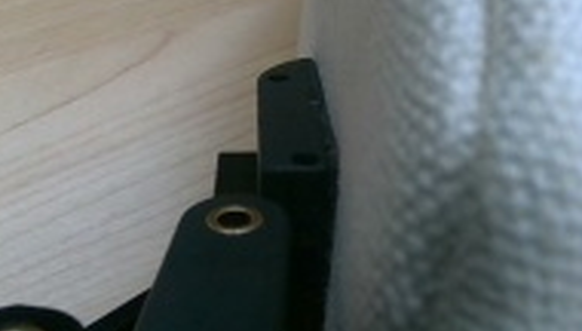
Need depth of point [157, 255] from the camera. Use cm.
16.8

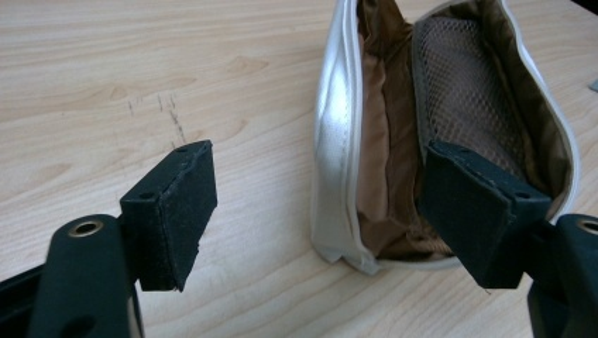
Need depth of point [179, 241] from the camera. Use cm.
8.0

